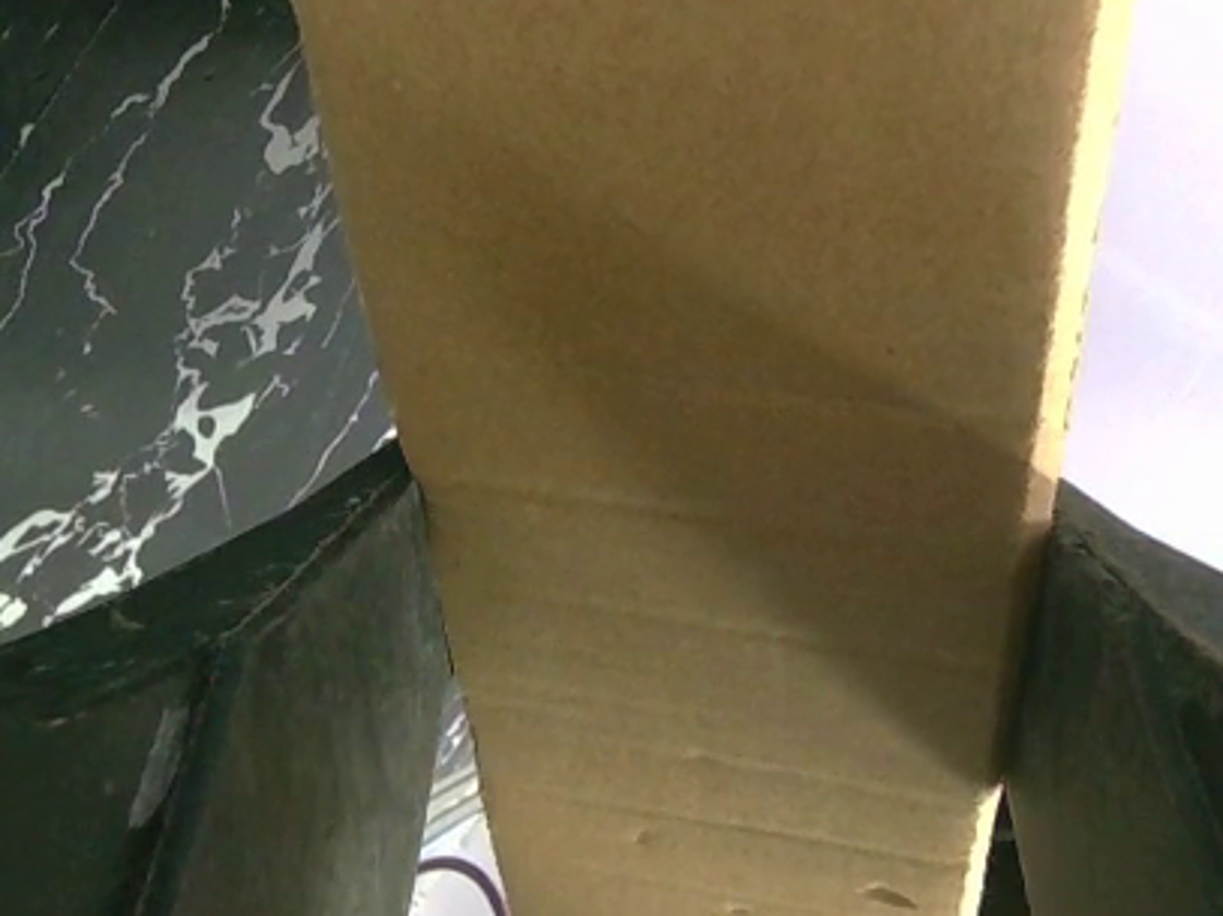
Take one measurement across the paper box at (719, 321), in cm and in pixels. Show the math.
Physical span ≈ 6.5 cm
Edges: (392, 395), (1093, 237)
Span in the image = √((1093 − 392)² + (395 − 237)²) = 719 px
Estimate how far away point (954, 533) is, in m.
0.105
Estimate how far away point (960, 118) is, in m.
0.084
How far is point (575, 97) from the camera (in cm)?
8.9
